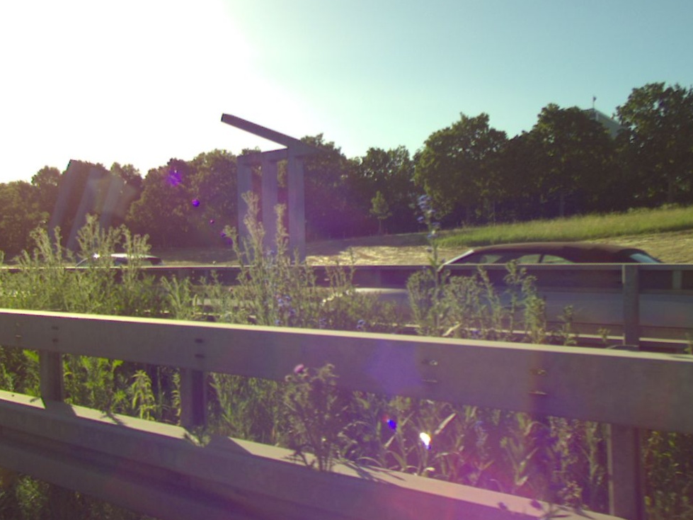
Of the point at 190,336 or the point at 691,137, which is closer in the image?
the point at 190,336

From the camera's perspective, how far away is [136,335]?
17.1ft

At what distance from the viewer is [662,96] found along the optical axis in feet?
265

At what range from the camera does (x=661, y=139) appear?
3062 inches

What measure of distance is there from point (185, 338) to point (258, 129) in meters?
58.2

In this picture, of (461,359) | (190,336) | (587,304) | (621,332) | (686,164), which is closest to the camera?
(461,359)

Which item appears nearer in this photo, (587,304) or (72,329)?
(72,329)

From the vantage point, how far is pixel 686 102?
261 feet

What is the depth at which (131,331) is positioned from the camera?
17.0 feet

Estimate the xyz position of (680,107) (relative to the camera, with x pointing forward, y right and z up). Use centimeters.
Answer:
(7958, 3421, 1546)

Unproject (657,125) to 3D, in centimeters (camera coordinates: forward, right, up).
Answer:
(7903, 3171, 1361)

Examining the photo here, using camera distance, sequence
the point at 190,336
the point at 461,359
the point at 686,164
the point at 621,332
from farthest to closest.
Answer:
the point at 686,164
the point at 190,336
the point at 621,332
the point at 461,359

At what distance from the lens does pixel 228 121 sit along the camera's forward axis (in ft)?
210

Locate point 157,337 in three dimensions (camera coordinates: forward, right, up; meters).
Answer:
(5.35, -1.48, -0.59)

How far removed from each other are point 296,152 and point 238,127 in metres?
7.38

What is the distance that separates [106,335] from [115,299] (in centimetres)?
37

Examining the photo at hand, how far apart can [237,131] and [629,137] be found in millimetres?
46439

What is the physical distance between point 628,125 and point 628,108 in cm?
258

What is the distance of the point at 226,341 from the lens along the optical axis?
521 centimetres

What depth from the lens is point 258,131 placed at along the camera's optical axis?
204 ft

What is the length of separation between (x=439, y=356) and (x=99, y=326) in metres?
2.76

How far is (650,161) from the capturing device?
79.9 meters

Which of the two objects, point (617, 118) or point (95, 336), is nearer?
point (95, 336)
